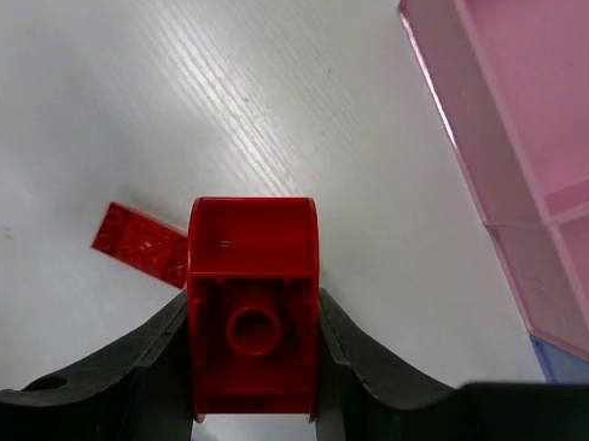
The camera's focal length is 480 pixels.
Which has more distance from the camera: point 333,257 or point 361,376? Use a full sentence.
Out of point 361,376 and point 333,257, the one further from the camera is point 333,257.
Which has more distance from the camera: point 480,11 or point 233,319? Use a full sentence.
Out of point 233,319 and point 480,11, the one further from the camera is point 480,11.
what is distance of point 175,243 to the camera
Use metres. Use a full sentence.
Along the camera's viewing axis, point 175,243 is 0.283 m out.
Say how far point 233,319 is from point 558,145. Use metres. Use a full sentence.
Between point 233,319 and point 558,145, the distance is 0.264 m.
